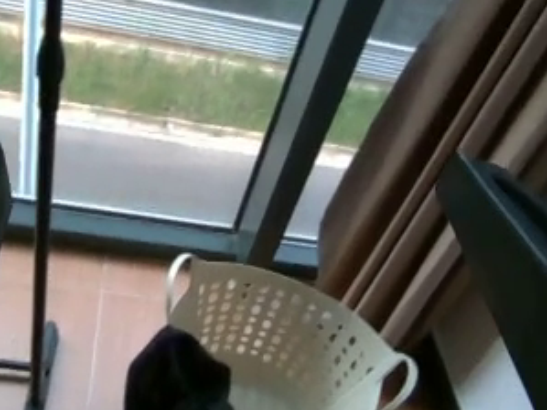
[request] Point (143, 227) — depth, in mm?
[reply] Around 1503 millimeters.
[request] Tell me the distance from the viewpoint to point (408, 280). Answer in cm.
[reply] I'd estimate 137.4 centimeters.
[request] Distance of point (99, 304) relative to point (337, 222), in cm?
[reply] It's about 59.3 centimeters.
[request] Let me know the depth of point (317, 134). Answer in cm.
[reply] Depth: 126.2 centimeters.
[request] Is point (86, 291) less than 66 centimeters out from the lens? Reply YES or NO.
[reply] NO
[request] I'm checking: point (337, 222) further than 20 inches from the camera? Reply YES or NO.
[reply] YES
